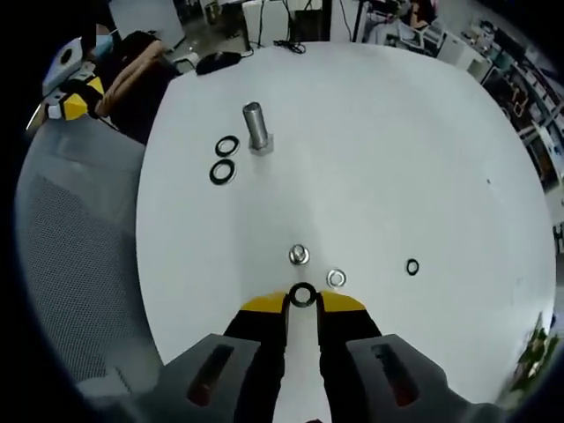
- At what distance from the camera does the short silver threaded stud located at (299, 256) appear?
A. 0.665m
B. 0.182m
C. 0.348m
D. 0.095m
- B
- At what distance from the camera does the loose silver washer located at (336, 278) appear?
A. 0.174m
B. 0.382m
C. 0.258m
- A
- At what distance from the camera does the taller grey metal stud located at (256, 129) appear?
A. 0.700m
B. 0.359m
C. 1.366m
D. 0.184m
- D
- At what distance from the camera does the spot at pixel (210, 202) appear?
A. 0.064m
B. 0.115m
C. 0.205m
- C
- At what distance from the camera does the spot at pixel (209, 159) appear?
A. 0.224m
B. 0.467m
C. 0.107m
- A
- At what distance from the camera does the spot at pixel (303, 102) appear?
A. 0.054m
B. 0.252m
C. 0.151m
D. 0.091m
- B
